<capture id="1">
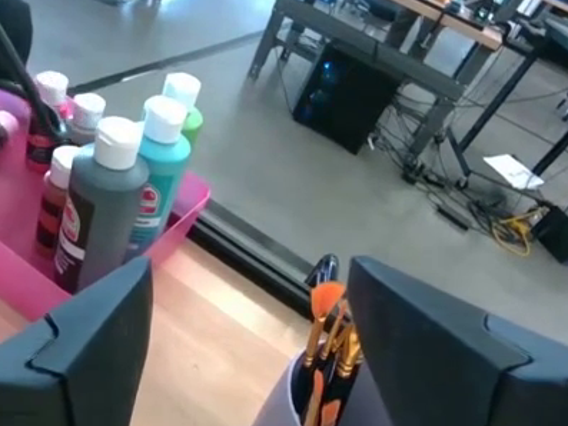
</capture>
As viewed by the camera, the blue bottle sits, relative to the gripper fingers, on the left.
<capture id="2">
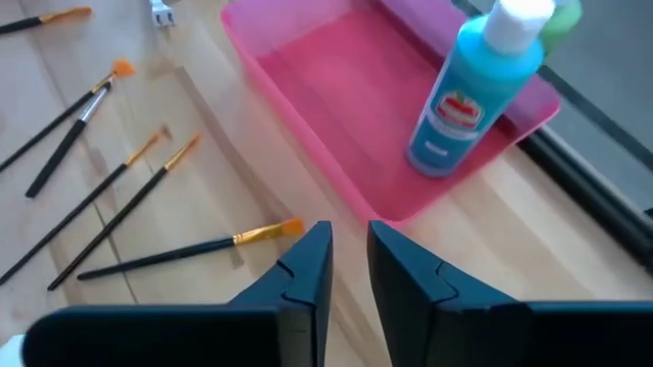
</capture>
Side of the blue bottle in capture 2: right.
